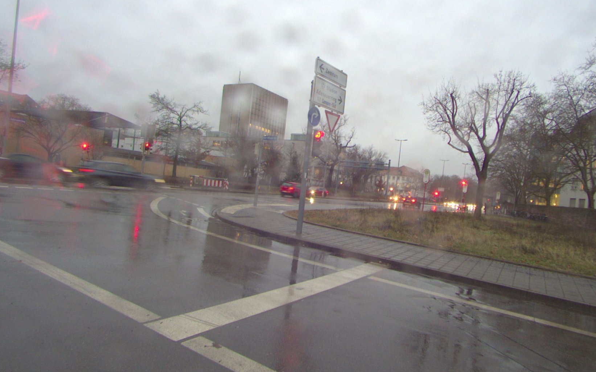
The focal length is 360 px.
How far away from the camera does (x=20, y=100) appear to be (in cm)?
1114

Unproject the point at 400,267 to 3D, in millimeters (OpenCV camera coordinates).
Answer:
(2452, 1870, 8375)

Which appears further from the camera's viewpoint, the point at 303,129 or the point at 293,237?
the point at 303,129

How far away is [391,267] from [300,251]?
224 centimetres

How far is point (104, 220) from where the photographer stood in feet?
32.1

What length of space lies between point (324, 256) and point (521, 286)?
424cm

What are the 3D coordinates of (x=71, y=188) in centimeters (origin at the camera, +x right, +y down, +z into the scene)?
(-1042, 12, 1703)

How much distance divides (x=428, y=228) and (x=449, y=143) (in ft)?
52.1

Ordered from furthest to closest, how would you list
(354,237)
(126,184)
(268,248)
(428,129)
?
(428,129) > (126,184) > (354,237) > (268,248)

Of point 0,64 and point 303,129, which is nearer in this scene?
point 303,129

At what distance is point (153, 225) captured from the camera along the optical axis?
33.1ft

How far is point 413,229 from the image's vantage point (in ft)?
42.9

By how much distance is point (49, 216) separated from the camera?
30.8 ft

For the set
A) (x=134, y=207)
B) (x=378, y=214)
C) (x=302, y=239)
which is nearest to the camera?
(x=302, y=239)

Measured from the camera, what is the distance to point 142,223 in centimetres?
1021

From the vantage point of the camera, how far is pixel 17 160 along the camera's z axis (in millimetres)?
11237

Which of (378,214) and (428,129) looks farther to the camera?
(428,129)

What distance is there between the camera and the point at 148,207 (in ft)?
45.3

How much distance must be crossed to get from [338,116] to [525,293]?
7.23 meters

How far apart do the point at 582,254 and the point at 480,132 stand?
44.5ft

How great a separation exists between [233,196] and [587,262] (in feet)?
85.9

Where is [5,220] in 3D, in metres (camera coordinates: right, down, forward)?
(-8.60, 0.99, 10.96)

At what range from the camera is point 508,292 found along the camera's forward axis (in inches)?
278
